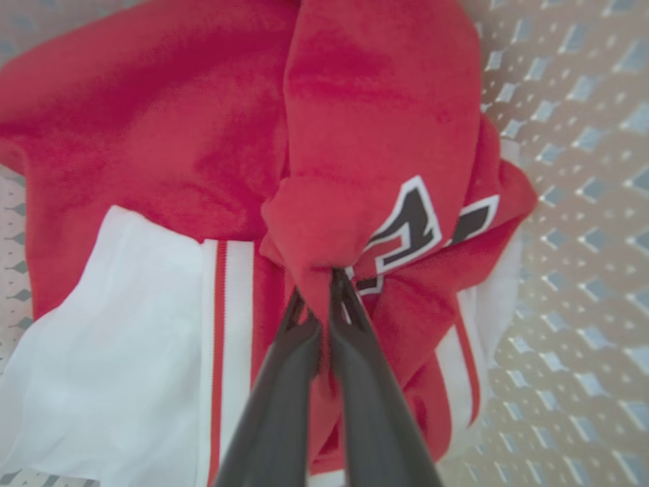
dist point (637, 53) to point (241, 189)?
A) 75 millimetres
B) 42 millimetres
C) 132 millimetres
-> C) 132 millimetres
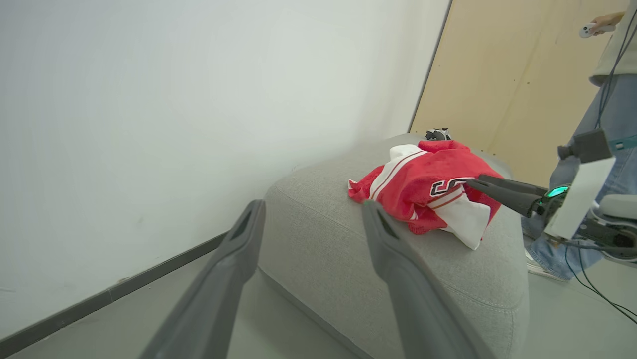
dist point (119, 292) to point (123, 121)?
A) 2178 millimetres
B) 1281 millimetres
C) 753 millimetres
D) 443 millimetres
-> D) 443 millimetres
